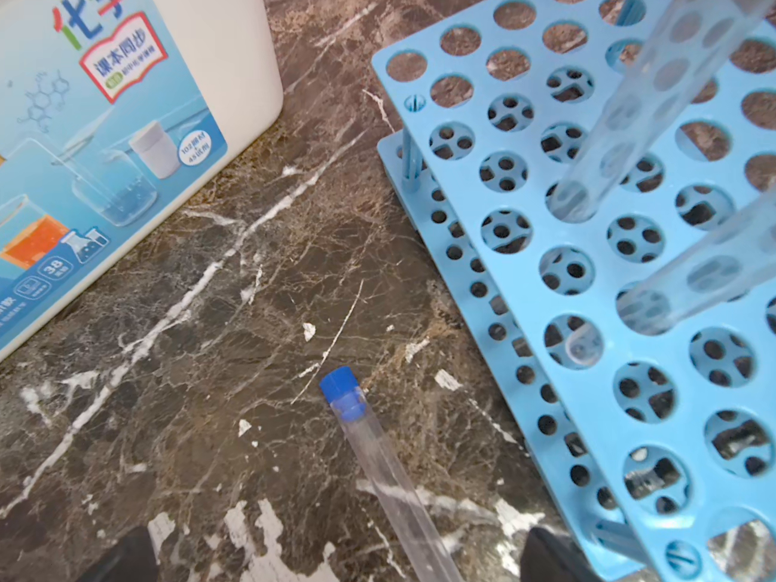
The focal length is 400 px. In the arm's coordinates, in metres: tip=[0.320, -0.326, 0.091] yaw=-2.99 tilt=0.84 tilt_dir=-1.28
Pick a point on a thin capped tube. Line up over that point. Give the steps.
Thin capped tube: pixel (397, 490)
Where the gripper would land: (361, 521)
Gap right in the picture ≈ 0.015 m
Gap up in the picture ≈ 0.012 m
Picture right, in the arm's axes = (cos(yaw), sin(yaw)) = (cos(-2.99), sin(-2.99)) = (-0.989, -0.151)
Picture up, in the arm's axes = (-sin(yaw), cos(yaw)) = (0.151, -0.989)
Move = gap right × picture right + gap up × picture up = 0.015 × (-0.989, -0.151) + 0.012 × (0.151, -0.989) = (-0.013, -0.014) m
New position = tip + move = (0.320, -0.326) + (-0.013, -0.014) = (0.307, -0.340) m
Distance to move = √((-0.013)² + (-0.014)²) = 0.019 m
Already lined up (within 0.02 m)? 0.019 < 0.02, so yes
